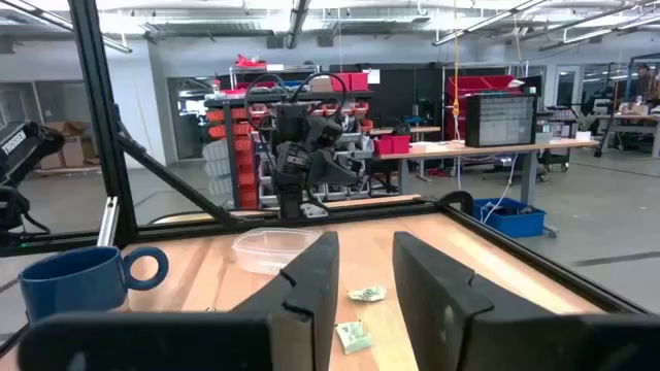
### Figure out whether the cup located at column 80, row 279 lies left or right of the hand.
Left.

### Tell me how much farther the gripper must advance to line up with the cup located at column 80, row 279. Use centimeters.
Approximately 23.5 cm.

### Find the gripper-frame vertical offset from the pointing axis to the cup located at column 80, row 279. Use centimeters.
Down by 18.7 cm.

